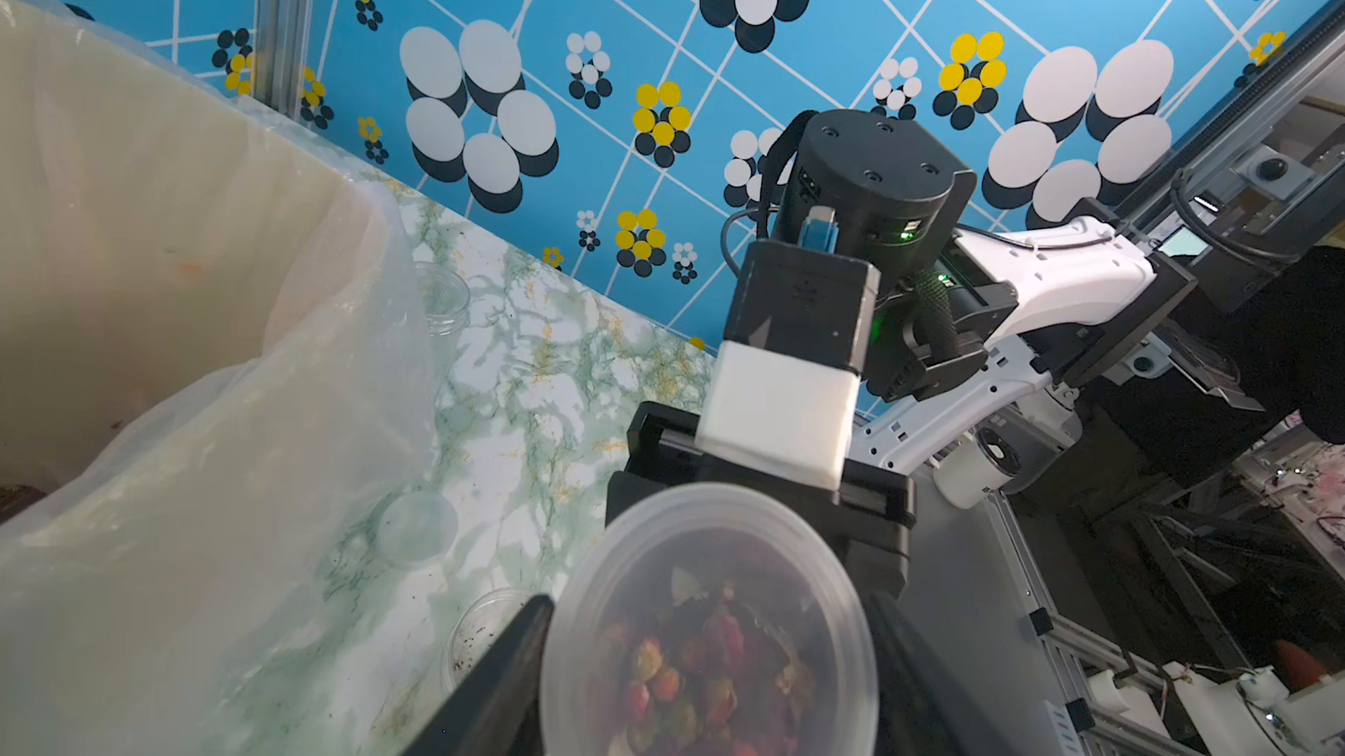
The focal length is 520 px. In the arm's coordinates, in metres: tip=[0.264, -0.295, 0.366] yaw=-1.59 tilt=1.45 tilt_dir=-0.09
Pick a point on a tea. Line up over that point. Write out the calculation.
Tea: pixel (694, 693)
Spot straight below the gripper: (698, 620)
Error right in the picture ≈ -0.005 m
Error up in the picture ≈ -0.014 m
Picture right, in the arm's axes = (cos(yaw), sin(yaw)) = (cos(-1.59), sin(-1.59)) = (-0.019, -1.000)
Picture up, in the arm's axes = (-sin(yaw), cos(yaw)) = (1.000, -0.019)
Move = error right · picture right + error up · picture up = -0.005 · (-0.019, -1.000) + (-0.014) · (1.000, -0.019) = (-0.014, 0.005) m
Goal = tip + move = (0.264, -0.295) + (-0.014, 0.005) = (0.250, -0.290) m
Length of the move = √((-0.014)² + 0.005²) = 0.015 m
Lined up already (within 0.02 m)? 0.015 < 0.02, so yes
